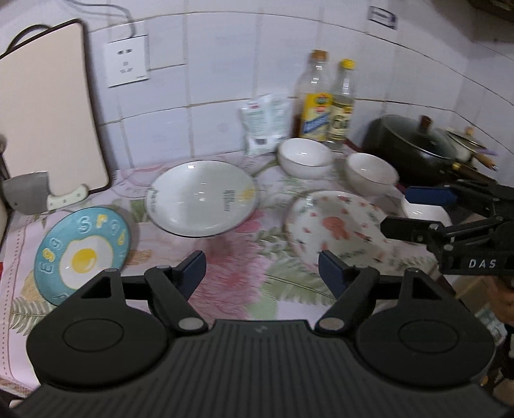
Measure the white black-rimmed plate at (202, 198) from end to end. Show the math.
Real span ≈ 20.5 cm
Endpoints: (144, 198), (260, 198)
Apparent span = 260 − 144 = 116 px
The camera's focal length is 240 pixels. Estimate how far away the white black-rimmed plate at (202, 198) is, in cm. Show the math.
Distance from the camera = focal length × real span ÷ apparent span = 240 × 20.5 ÷ 116 = 42.4 cm
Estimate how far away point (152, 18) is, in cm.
31.5
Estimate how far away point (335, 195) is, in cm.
43.8
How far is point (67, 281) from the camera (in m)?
0.277
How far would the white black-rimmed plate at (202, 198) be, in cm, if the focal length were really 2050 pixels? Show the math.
Distance from the camera = focal length × real span ÷ apparent span = 2050 × 20.5 ÷ 116 = 362.3 cm
